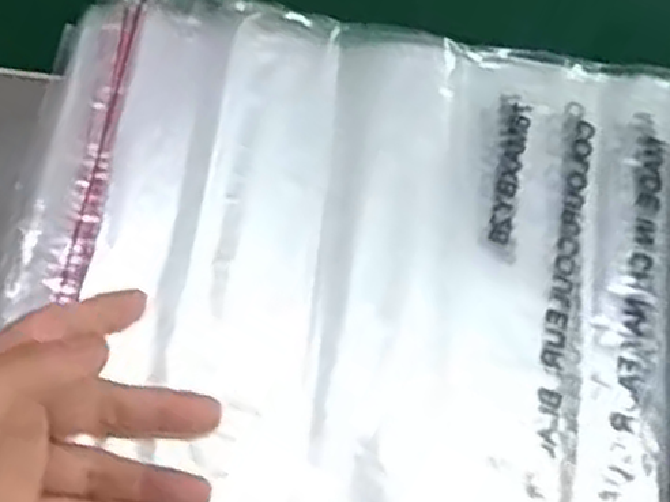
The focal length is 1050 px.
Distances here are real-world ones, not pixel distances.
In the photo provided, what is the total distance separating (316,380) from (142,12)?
17.3 centimetres

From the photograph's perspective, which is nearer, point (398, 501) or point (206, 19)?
point (398, 501)

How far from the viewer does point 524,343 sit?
42.4cm

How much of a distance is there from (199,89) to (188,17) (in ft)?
0.119

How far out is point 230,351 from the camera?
40.5cm

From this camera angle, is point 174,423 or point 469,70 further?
point 469,70

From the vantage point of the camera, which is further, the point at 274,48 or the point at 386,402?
the point at 274,48

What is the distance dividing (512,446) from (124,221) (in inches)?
6.74

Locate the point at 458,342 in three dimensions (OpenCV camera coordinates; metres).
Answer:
(0.046, 0.036, 0.421)

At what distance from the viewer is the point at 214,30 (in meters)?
0.448

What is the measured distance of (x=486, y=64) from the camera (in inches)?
18.22

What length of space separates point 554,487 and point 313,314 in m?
0.109

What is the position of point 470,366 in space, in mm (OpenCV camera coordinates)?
(50, 45, 417)

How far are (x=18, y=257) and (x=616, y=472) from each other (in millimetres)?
243

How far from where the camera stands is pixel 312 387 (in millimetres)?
405

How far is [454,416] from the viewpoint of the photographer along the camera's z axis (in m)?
0.407

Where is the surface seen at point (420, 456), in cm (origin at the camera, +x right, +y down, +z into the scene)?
(3.0, 7.6, 39.8)

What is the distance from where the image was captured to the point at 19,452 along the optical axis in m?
0.355

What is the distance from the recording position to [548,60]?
18.63 inches

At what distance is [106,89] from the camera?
0.427 metres

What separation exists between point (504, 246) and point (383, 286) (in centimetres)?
5.1
